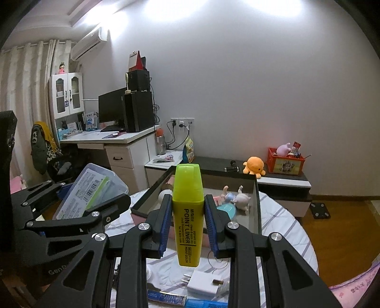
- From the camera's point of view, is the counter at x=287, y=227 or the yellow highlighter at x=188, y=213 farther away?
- the counter
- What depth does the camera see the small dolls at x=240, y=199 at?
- 337mm
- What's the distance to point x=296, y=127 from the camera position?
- 1041mm
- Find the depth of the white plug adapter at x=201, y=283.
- 173mm
